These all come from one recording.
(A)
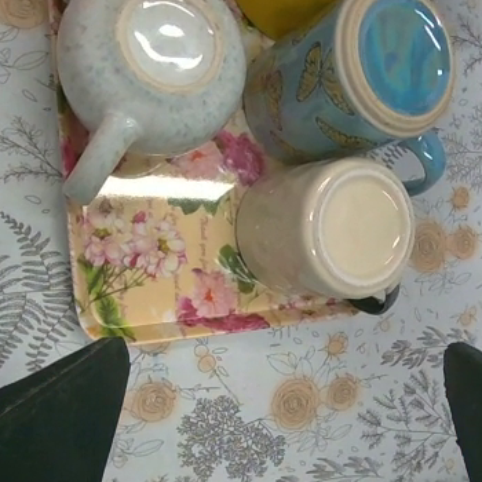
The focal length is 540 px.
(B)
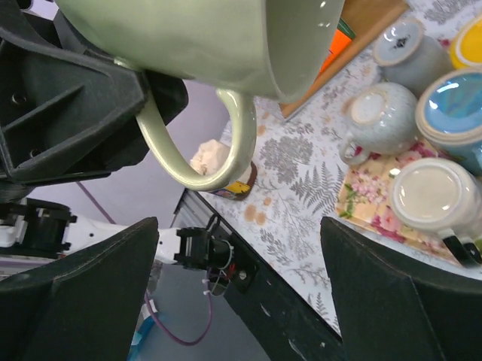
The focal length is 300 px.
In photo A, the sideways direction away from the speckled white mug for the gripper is right.
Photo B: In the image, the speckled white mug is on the right.
